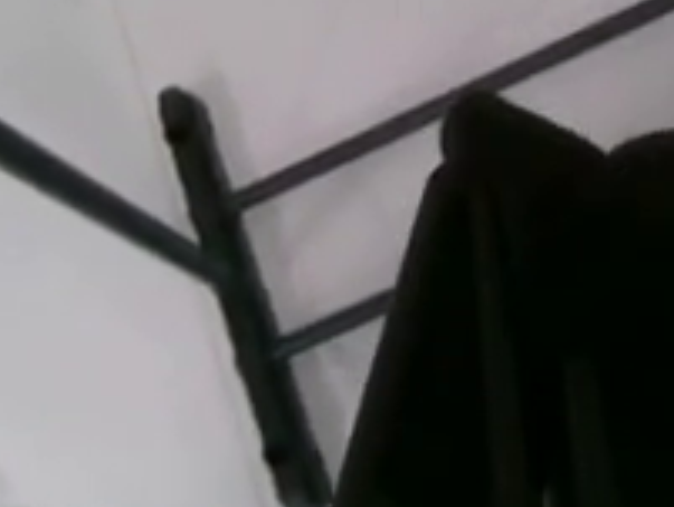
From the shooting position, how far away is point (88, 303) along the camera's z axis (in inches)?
40.15

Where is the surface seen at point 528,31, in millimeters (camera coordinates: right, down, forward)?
(170, -197, 952)

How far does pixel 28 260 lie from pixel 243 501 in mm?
319

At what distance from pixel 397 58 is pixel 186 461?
1.310 feet

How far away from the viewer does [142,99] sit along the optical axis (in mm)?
1059

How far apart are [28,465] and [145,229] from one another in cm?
31.4

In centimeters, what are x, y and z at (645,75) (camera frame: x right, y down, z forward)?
(26.3, -15.2, 90.7)

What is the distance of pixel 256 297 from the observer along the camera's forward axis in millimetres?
943

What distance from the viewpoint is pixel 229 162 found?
101.1 centimetres

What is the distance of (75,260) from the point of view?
40.78 inches

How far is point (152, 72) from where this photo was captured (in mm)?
1062

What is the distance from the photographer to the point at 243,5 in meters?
1.051

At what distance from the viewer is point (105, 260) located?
102.6 centimetres

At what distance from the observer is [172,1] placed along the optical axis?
1.077 meters

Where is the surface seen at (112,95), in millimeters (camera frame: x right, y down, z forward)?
(-217, -154, 1071)

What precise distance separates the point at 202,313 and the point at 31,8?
391 mm
